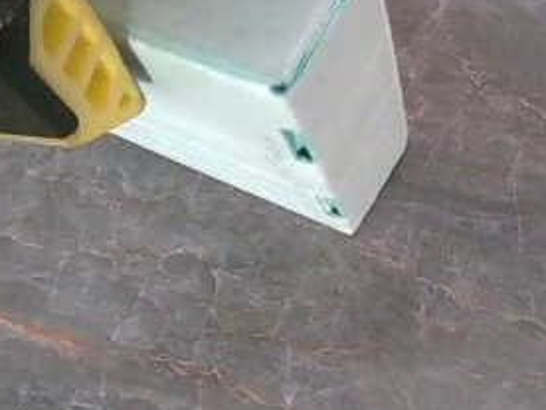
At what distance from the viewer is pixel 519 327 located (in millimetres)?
234

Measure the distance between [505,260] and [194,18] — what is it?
129 mm

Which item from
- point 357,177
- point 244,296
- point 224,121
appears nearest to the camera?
point 224,121

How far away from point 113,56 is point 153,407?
0.126 meters

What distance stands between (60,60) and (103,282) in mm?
129

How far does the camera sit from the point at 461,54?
27.3 centimetres

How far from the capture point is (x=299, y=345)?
24.6cm

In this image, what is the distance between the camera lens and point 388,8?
11.25 inches

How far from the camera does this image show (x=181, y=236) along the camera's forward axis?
269 mm

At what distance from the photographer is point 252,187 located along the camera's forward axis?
254 millimetres

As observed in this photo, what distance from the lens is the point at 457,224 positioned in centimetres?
25.0

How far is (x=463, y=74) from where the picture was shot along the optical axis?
27.0cm

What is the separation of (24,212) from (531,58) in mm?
190

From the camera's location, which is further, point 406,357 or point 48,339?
point 48,339

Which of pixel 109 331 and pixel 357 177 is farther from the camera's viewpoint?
pixel 109 331

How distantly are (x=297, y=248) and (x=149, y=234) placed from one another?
0.176 feet

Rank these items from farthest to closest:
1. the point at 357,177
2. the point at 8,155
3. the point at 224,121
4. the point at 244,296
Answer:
the point at 8,155 → the point at 244,296 → the point at 357,177 → the point at 224,121

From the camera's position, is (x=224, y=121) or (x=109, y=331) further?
(x=109, y=331)

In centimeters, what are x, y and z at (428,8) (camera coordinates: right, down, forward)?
(5.7, -7.2, 28.3)

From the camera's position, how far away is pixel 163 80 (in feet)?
0.620

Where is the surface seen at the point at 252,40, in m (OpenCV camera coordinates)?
(-0.005, -0.036, 0.168)

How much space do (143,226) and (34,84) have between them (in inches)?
5.12

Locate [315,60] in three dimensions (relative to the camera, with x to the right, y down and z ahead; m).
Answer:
(0.009, -0.032, 0.170)
